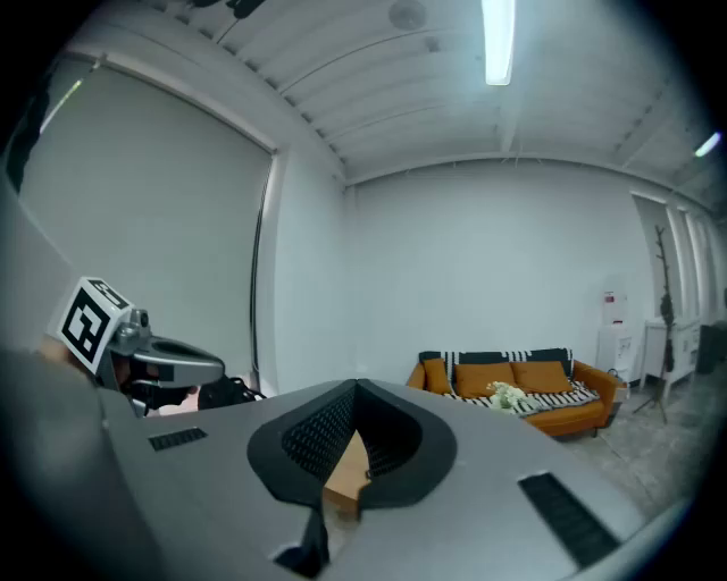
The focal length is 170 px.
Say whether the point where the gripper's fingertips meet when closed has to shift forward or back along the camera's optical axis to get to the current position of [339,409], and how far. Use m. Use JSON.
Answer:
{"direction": "back", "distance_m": 0.018}

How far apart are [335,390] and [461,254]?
1851mm

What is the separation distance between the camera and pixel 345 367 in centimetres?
193.6

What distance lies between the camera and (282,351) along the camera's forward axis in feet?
3.777

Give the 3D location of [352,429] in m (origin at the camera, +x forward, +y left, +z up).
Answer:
(0.096, 0.004, -0.089)

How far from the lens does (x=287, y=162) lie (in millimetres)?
1165

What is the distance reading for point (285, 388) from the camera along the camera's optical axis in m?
1.142

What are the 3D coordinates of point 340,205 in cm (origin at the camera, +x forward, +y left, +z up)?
(190.5, 22.2, 107.3)

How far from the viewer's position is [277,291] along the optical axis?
3.743 feet

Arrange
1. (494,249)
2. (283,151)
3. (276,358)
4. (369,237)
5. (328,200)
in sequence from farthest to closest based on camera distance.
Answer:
(369,237), (328,200), (494,249), (283,151), (276,358)

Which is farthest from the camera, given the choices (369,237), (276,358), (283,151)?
(369,237)

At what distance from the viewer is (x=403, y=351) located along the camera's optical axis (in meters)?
1.743

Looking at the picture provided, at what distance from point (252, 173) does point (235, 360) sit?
4.896 ft

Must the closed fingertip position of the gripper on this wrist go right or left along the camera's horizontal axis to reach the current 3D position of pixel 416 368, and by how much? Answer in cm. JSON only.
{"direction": "right", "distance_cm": 55.0}

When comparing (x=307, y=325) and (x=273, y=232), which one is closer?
(x=273, y=232)

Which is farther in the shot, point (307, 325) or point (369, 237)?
point (369, 237)

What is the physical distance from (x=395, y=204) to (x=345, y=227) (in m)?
0.656

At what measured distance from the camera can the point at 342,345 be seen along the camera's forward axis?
6.203 ft

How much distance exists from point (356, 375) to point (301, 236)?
161.4 centimetres

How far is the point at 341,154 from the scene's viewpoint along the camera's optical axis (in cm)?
167.6

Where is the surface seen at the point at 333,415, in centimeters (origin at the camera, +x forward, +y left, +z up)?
(8.3, 1.4, -6.7)

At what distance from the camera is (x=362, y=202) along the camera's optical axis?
2010mm

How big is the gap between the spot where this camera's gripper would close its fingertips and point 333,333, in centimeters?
168.4

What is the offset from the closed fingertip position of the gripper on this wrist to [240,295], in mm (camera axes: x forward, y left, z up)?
(1003, 858, 54)

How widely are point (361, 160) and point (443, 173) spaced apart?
980mm

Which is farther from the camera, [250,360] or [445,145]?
[445,145]

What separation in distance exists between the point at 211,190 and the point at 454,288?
2187mm
